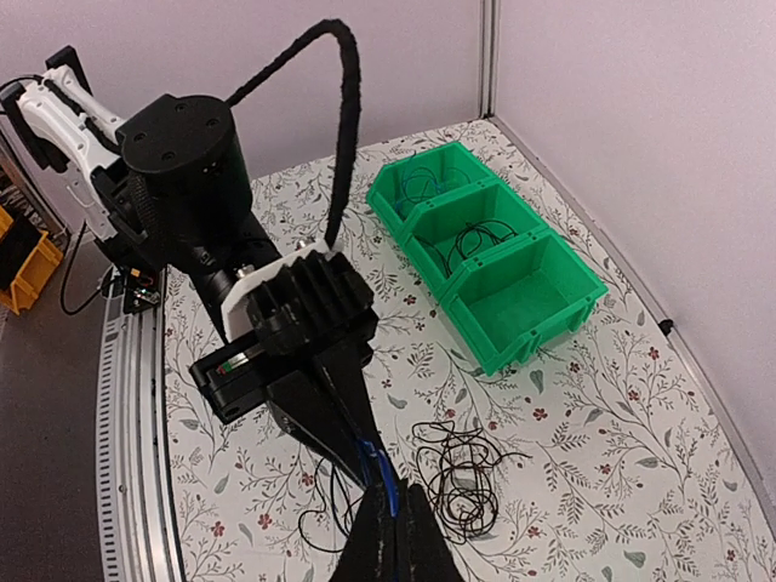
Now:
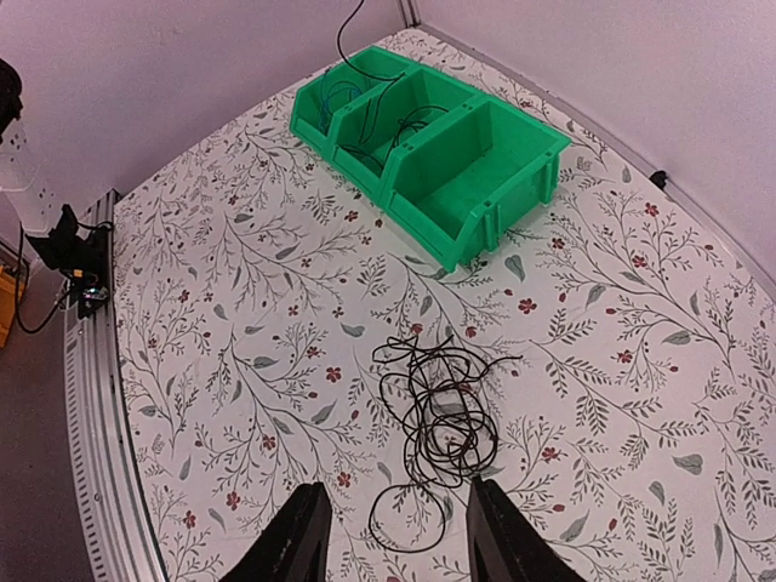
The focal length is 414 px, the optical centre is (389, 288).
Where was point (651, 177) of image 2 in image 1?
[660, 324]
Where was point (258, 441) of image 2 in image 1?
[298, 477]
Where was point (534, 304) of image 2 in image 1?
[545, 414]
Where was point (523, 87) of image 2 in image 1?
[574, 214]
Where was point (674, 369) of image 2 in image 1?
[640, 485]
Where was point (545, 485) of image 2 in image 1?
[525, 554]
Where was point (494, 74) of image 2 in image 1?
[552, 193]
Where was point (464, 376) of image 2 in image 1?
[482, 460]
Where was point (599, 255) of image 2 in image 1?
[604, 384]
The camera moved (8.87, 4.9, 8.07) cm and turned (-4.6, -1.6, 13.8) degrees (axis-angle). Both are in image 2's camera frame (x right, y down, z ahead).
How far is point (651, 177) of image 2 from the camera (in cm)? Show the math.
Same point in image 1: (660, 324)
Lens distortion: too large to triangulate
Depth by eye ≈ 42.4 cm
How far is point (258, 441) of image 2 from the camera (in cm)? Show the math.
Same point in image 1: (298, 477)
Lens distortion: too large to triangulate
Depth by eye ≈ 38.4 cm
